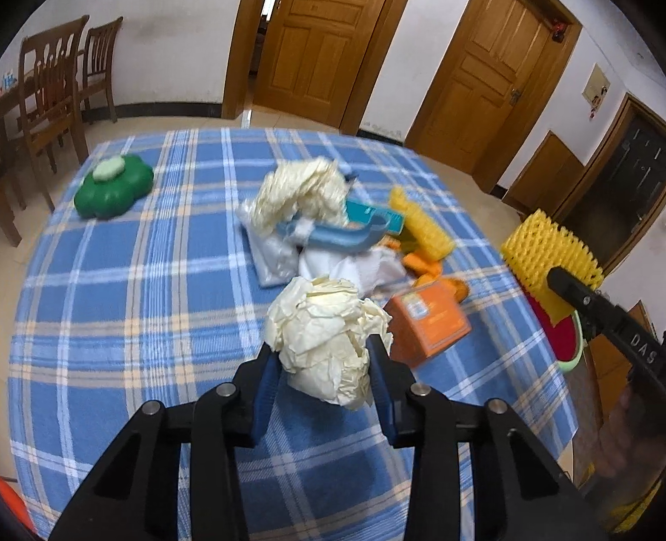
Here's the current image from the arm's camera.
### How far away does point (342, 206) sit from the point where this was shot, in cm? Round it.
18 cm

### Range to point (398, 228), in cm? Round it.
22 cm

### The orange box at (428, 319) or the crumpled cream paper ball at (327, 331): which one is farther away from the camera?
The orange box

### I want to know how far the blue plaid table at (118, 290) is from the camera. Give it in cm. Round it.
15 cm

